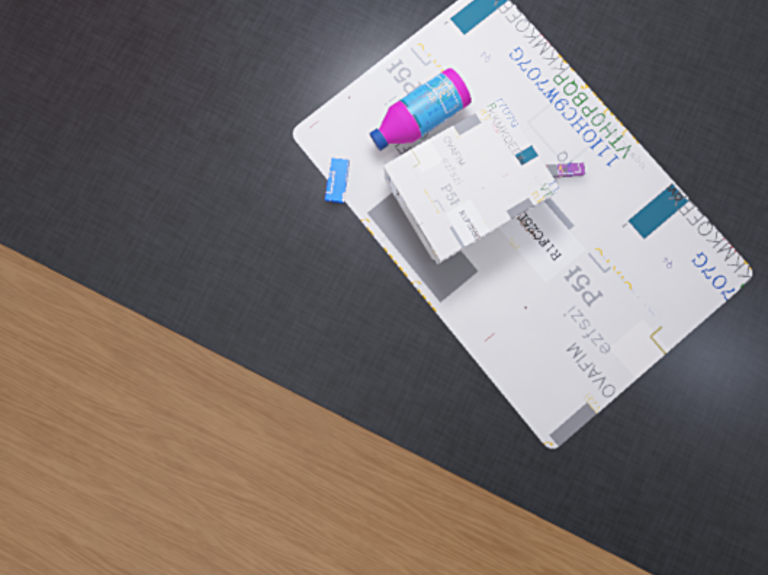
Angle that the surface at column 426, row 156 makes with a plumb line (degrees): 90
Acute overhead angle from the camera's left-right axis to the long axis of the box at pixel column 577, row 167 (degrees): 3
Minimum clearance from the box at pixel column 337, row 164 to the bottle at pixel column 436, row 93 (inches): 1.6
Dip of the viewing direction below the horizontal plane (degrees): 88
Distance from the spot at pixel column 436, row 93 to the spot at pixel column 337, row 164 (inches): 6.6
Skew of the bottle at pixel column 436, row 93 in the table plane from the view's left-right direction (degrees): 34
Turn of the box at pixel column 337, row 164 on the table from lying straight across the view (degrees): 83
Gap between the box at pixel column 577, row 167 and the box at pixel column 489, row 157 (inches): 0.6
